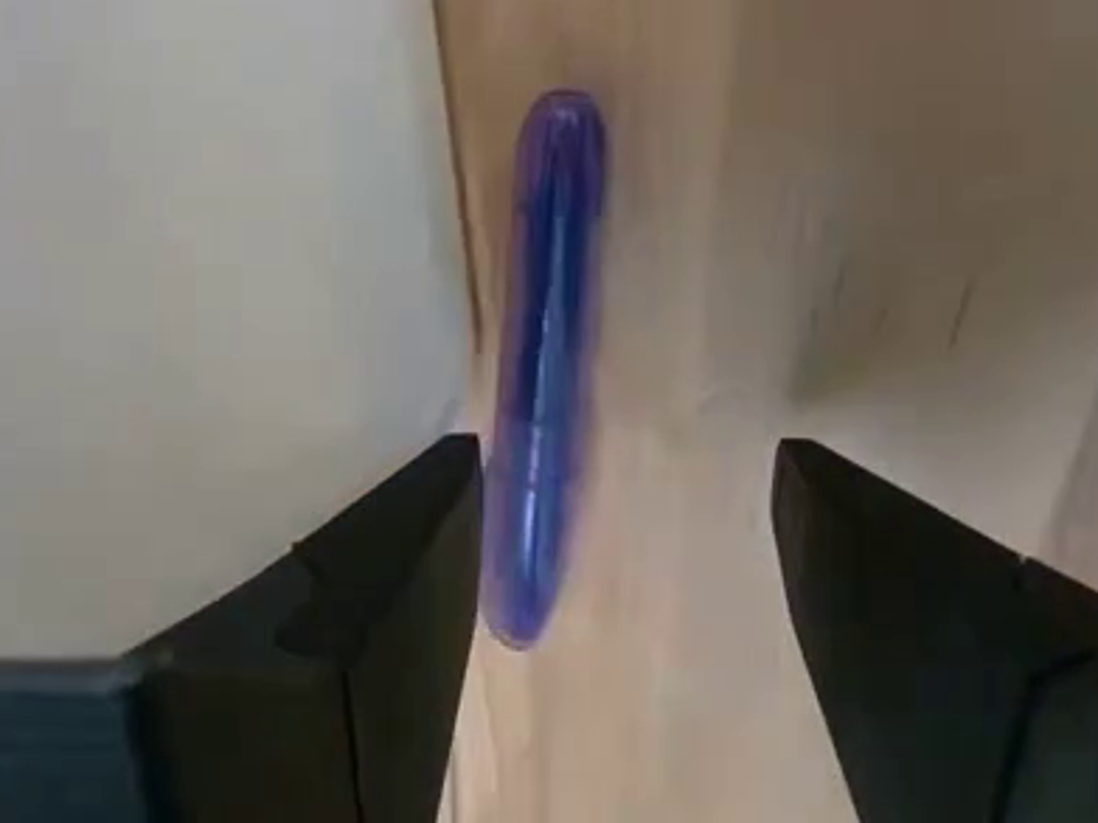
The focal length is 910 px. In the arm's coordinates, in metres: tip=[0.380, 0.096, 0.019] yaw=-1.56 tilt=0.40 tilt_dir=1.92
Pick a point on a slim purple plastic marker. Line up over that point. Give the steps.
Slim purple plastic marker: pixel (540, 363)
Spot straight below the gripper: (681, 422)
Gap right in the picture ~ -0.019 m
Gap up in the picture ~ 0.007 m
Picture right, in the arm's axes = (cos(yaw), sin(yaw)) = (cos(-1.56), sin(-1.56)) = (0.011, -1.000)
Picture up, in the arm's axes = (-sin(yaw), cos(yaw)) = (1.000, 0.011)
Move = gap right * picture right + gap up * picture up = -0.019 * (0.011, -1.000) + 0.007 * (1.000, 0.011) = (0.007, 0.019) m
Target = tip + move = (0.380, 0.096) + (0.007, 0.019) = (0.387, 0.115) m
Length of the move = sqrt(0.007**2 + 0.019**2) = 0.02025 m
Lined up before moving (within 0.02 m)? 0.02025 >= 0.02, so no
